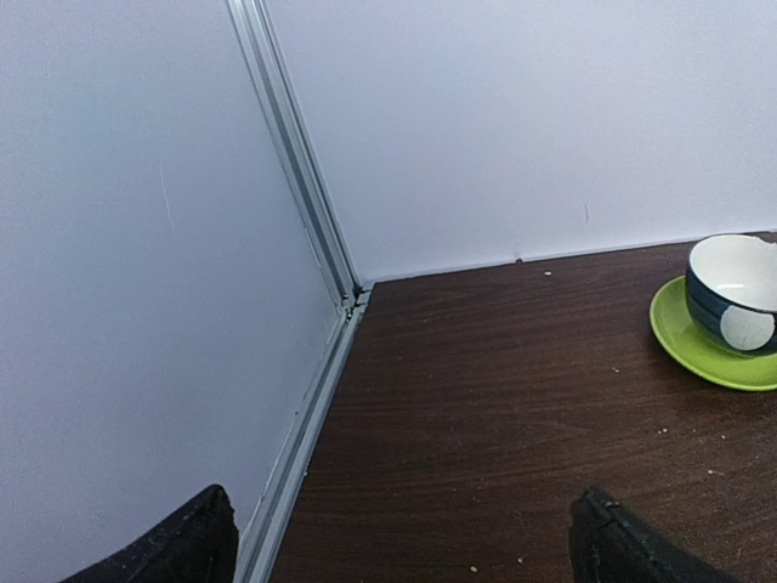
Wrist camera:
[request] Fingertips to the plate located at [746, 373], what's the distance?
[reply] Approx. 0.285m.
